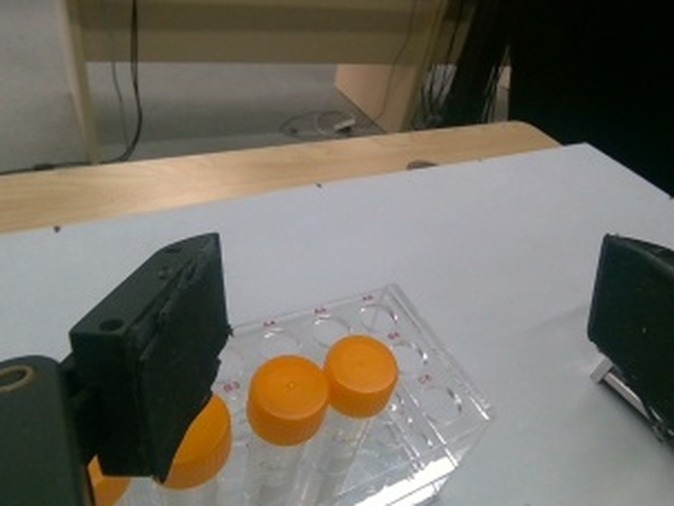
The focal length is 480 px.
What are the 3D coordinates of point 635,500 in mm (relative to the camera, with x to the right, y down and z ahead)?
(159, 132, 246)

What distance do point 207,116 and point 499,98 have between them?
112.0cm

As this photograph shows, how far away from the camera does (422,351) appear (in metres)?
0.207

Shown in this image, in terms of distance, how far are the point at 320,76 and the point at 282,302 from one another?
2.358m

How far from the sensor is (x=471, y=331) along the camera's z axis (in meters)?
0.320

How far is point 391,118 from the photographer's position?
6.435 feet

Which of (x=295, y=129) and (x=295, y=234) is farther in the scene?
(x=295, y=129)

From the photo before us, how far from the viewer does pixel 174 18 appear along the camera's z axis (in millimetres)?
1365

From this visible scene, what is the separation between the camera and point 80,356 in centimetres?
6.7

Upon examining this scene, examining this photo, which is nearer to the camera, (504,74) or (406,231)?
(406,231)

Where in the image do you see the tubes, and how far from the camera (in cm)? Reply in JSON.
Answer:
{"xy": [287, 393], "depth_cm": 12.3}

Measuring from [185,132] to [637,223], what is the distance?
1.662 meters

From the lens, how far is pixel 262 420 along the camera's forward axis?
0.121 metres

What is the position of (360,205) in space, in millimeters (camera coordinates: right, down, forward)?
(20, -41, 411)

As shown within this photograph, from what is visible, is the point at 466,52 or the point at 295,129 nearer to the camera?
the point at 466,52

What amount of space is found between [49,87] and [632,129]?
2060mm

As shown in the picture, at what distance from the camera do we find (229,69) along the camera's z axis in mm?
2343

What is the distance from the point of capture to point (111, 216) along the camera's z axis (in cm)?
37.8
